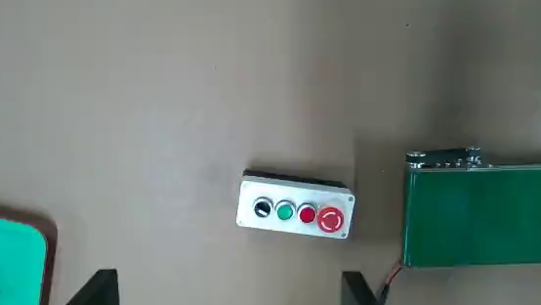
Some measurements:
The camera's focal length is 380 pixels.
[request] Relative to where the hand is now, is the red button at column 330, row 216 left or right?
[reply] For the red button at column 330, row 216, it's right.
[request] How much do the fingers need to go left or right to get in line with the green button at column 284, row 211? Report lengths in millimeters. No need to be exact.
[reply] Maybe 48 millimetres right.
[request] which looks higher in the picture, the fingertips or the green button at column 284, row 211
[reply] The green button at column 284, row 211 is higher in the picture.
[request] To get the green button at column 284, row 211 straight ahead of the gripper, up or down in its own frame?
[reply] You'd move down.
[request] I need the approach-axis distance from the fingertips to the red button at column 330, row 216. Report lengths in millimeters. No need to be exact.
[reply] About 383 millimetres.
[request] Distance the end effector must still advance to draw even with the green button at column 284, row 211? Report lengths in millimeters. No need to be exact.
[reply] 392 millimetres forward.
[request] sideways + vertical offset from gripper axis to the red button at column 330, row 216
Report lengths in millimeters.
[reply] Move 114 millimetres right and 88 millimetres down.
